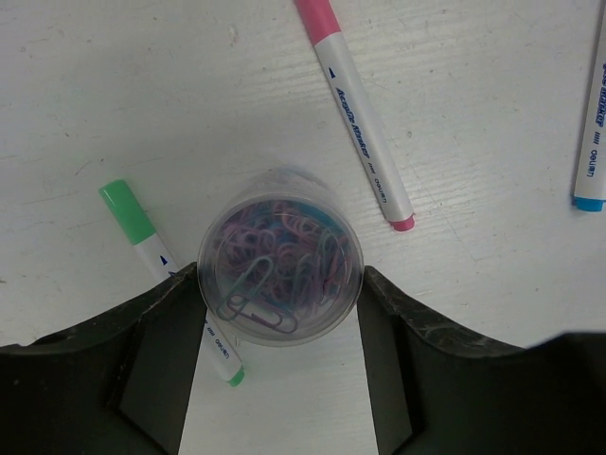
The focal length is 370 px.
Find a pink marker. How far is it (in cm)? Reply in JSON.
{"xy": [383, 166], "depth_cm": 16.9}
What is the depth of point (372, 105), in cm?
16.9
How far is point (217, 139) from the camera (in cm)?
17.2
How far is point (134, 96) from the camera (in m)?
0.166
